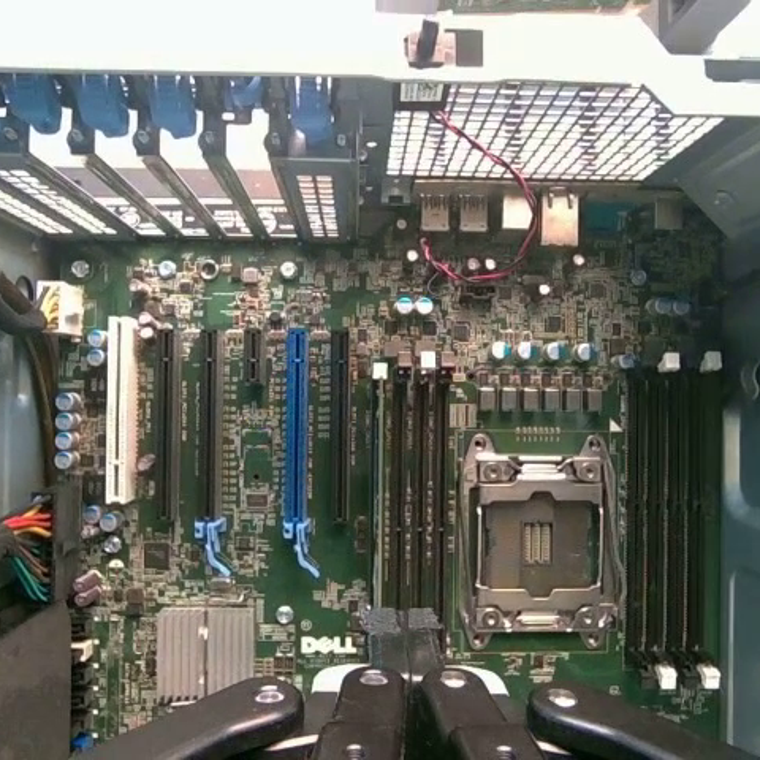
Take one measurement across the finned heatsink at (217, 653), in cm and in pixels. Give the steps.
True size ~ 4.6 cm
Endpoints: (155, 653), (254, 653)
Size in pixels = 254 - 155 = 99 px
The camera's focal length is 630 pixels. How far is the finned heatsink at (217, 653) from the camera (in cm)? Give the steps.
Distance = focal length * true size / size in pixels = 630 * 4.6 / 99 = 29.3 cm
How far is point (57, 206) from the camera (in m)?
0.249
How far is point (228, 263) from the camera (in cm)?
30.4
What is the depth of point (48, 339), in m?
0.289
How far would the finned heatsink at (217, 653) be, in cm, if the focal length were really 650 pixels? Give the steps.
Distance = focal length * true size / size in pixels = 650 * 4.6 / 99 = 30.2 cm
